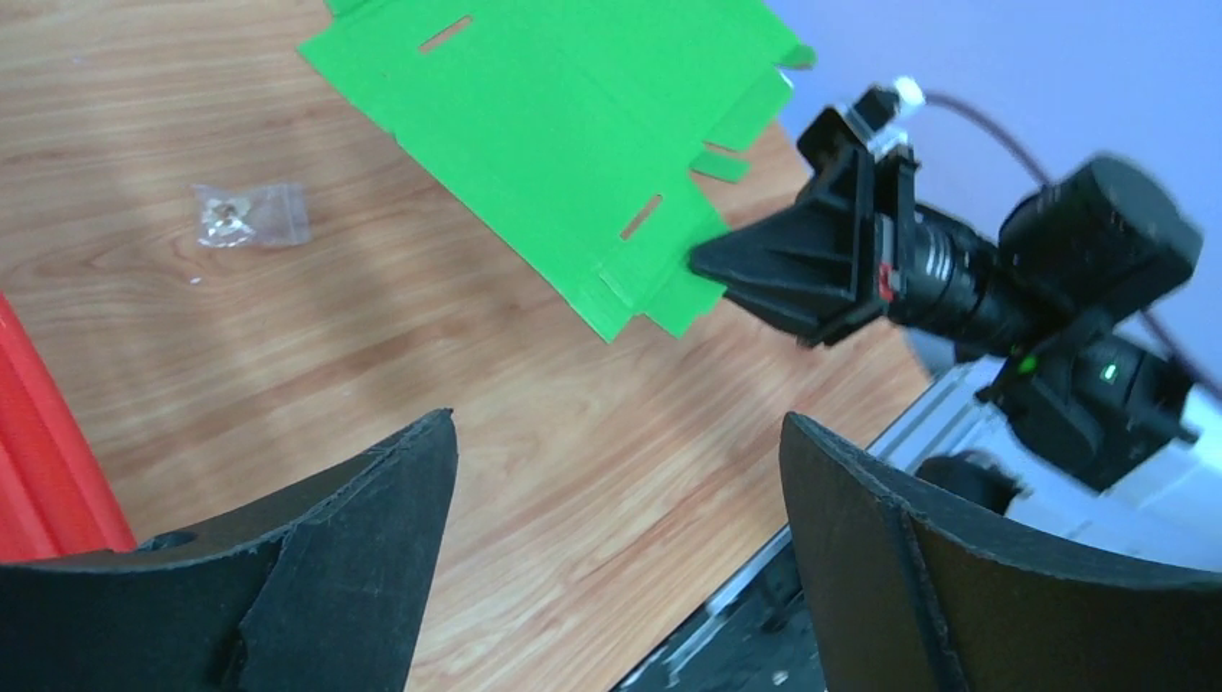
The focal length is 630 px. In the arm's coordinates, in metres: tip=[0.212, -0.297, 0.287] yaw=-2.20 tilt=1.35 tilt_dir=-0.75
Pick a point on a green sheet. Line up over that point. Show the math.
Green sheet: at (562, 129)
Spot straight below the gripper: (393, 546)
Offset right in the picture ≈ 0.014 m
Offset up in the picture ≈ 0.168 m
Picture right, in the arm's axes = (cos(yaw), sin(yaw)) = (cos(-2.20), sin(-2.20)) = (-0.589, -0.808)
Picture up, in the arm's axes = (-sin(yaw), cos(yaw)) = (0.808, -0.589)
Move = offset right · picture right + offset up · picture up = 0.014 · (-0.589, -0.808) + 0.168 · (0.808, -0.589) = (0.127, -0.110) m
Target = tip + move = (0.212, -0.297) + (0.127, -0.110) = (0.339, -0.407) m
Distance to move = √(0.127² + (-0.110)²) = 0.168 m
Already lined up (within 0.02 m)? 0.168 ≥ 0.02, so no
